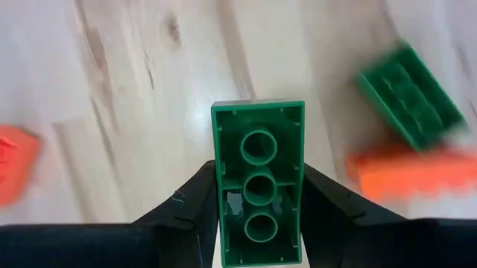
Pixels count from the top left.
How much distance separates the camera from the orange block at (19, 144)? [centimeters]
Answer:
Around 20.6 cm.
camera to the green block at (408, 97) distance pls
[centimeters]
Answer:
Around 15.7 cm.
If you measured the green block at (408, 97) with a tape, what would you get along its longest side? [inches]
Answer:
Around 2.4 in.
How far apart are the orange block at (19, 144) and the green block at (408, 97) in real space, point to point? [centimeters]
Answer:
Around 30.5 cm.
